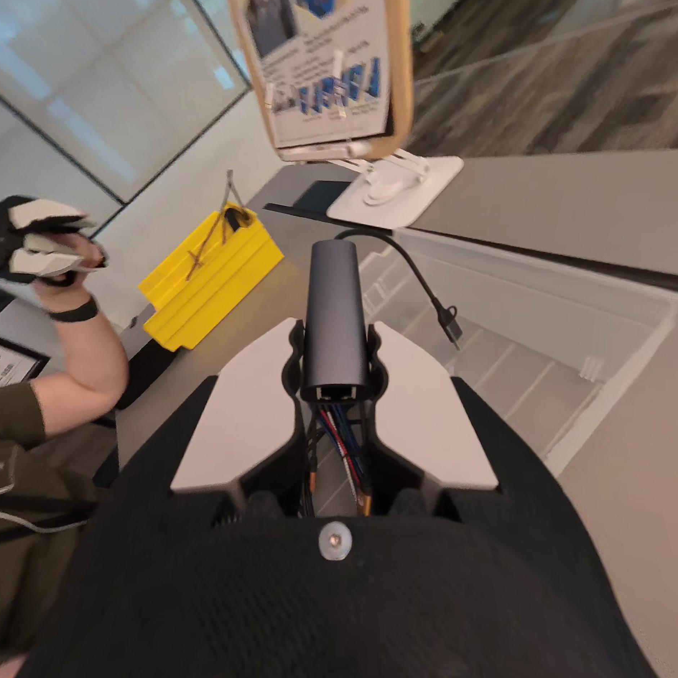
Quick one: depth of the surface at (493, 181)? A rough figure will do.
~41cm

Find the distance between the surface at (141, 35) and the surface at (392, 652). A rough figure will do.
~344cm

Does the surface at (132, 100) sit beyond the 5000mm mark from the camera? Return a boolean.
False

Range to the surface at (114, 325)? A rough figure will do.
~264cm

